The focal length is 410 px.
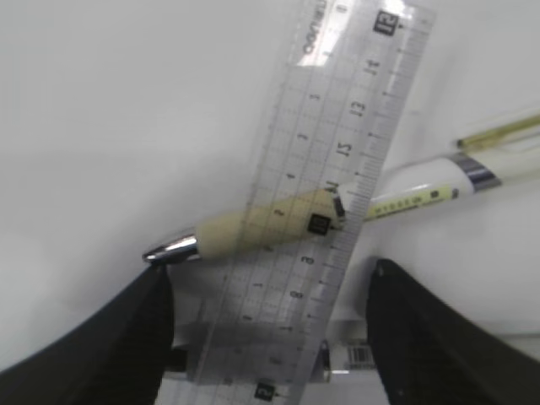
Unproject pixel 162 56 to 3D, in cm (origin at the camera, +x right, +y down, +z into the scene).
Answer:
(-2.9, -3.4, 10.9)

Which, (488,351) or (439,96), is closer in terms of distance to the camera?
(488,351)

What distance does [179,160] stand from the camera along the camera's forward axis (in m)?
0.114

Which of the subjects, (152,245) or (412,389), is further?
(152,245)

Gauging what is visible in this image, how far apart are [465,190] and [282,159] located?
47 millimetres

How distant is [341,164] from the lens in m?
0.101

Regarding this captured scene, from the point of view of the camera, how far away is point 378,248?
4.69 inches

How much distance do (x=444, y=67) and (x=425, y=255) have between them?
0.170 ft

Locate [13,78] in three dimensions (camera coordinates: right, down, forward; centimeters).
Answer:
(-6.8, -2.9, 11.1)

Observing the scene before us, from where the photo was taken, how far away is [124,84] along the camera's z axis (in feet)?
0.363

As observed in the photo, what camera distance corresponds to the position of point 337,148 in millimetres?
100

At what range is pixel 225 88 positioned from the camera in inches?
4.36

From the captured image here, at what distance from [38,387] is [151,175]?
62 mm

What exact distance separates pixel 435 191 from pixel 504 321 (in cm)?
5.0

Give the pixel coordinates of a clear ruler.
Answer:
(325, 193)

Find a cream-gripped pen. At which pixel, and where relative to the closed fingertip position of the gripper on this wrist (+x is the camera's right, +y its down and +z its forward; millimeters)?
(253, 230), offset (-3, -14, -15)

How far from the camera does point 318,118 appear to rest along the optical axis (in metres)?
0.099

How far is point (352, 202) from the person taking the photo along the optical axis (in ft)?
0.340
